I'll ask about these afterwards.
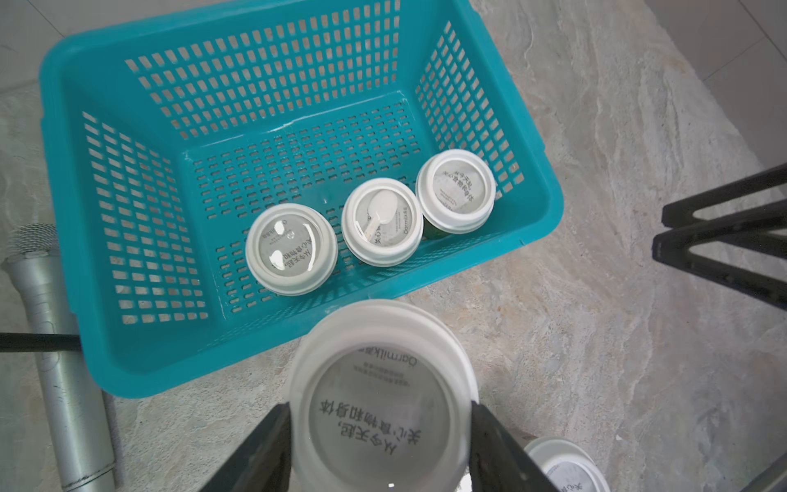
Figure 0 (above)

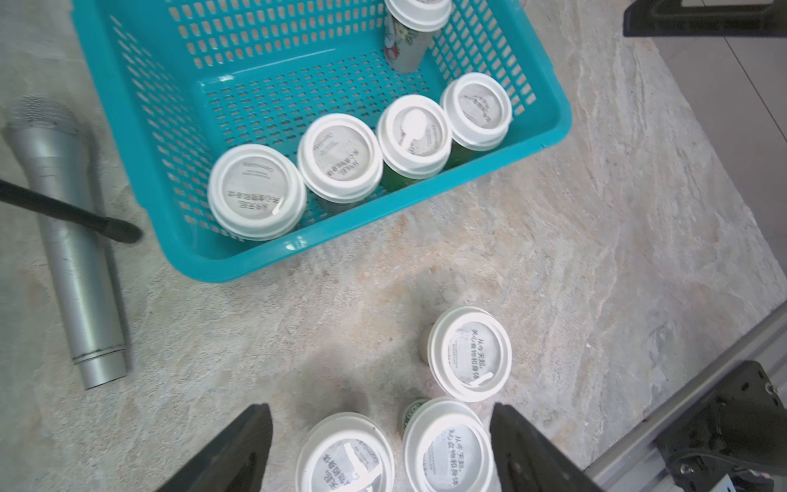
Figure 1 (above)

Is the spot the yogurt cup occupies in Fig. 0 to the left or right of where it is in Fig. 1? left
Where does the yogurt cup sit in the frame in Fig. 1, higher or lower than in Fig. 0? lower
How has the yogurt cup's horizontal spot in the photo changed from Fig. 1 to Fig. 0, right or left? left
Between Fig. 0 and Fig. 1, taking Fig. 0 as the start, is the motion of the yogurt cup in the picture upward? no
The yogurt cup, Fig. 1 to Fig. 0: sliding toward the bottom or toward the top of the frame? toward the top
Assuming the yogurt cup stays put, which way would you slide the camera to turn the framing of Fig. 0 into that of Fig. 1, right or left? left
